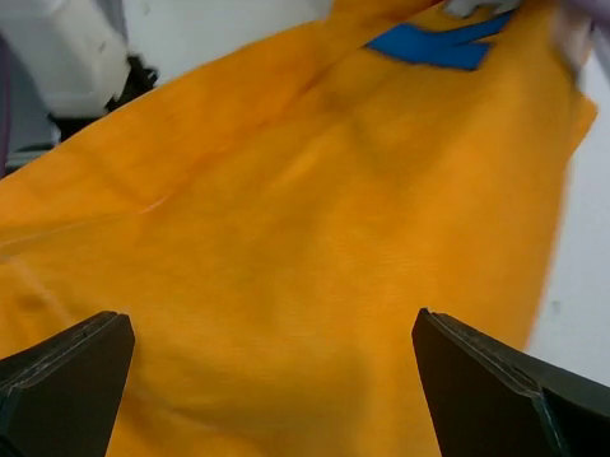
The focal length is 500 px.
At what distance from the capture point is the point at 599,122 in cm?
73.4

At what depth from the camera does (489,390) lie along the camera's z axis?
0.101 metres

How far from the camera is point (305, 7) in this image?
0.684 meters

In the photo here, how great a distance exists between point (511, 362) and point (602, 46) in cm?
88.5

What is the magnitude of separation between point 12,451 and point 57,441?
18 mm

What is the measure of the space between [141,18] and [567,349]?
0.625 metres

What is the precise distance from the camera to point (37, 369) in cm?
9.2

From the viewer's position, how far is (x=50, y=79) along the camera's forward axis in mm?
342

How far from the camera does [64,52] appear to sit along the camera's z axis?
1.057ft

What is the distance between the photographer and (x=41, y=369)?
0.093m

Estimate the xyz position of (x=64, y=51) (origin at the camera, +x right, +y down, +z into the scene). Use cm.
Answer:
(-15.7, -11.6, 32.1)

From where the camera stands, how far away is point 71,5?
30.8cm

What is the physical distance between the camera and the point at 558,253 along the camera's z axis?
2.025ft

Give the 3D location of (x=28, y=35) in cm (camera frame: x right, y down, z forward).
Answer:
(-17.4, -12.2, 30.9)

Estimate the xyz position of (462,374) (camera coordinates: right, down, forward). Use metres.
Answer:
(0.036, 0.033, 0.114)

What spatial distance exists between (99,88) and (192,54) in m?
0.276

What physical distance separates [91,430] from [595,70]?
872 millimetres
